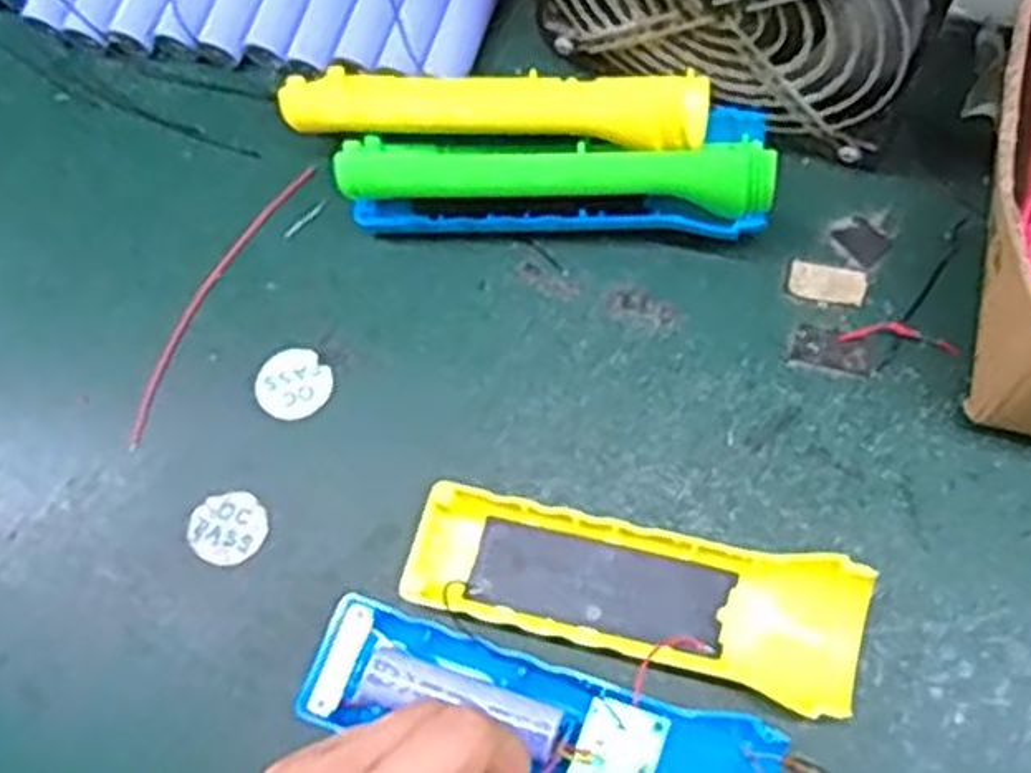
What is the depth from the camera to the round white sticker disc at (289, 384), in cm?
41.5
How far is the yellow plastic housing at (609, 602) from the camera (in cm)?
38.2
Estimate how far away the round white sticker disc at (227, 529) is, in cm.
39.7
